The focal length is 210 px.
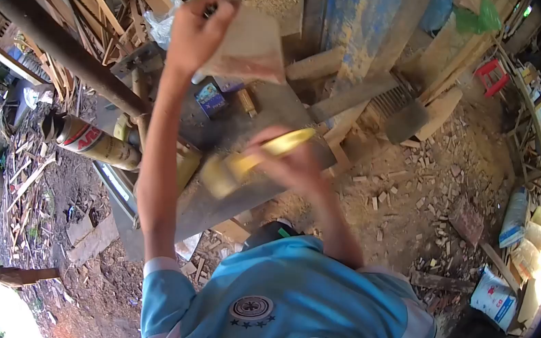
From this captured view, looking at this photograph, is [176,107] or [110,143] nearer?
[176,107]

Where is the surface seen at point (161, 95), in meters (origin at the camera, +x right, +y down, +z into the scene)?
(-0.115, -0.079, 0.194)

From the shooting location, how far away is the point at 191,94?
1.710 feet

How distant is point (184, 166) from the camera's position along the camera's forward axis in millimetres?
411

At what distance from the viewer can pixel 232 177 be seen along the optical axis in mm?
311

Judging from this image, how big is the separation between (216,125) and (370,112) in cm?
69.3

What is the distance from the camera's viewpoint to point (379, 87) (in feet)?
1.687

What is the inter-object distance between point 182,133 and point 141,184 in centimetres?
30.8

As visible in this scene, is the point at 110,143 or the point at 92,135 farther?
the point at 110,143

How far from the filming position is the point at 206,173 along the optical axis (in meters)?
0.331

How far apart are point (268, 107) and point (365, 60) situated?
0.951 ft

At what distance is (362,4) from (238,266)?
63.2 cm

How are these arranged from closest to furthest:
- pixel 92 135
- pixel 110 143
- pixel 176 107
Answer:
pixel 176 107 → pixel 92 135 → pixel 110 143

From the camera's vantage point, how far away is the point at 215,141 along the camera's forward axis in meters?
0.495

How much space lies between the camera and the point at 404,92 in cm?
68.7

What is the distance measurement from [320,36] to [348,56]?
205 millimetres

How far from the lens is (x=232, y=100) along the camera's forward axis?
51.2 cm

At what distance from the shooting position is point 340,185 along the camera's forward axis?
1.282 m

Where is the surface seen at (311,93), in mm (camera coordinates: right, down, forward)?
(193, -351, 926)

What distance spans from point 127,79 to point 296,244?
0.522 m

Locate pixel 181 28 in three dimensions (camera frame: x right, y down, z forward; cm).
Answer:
(-8.6, -14.2, 16.2)

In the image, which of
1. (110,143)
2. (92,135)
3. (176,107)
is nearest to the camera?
(176,107)
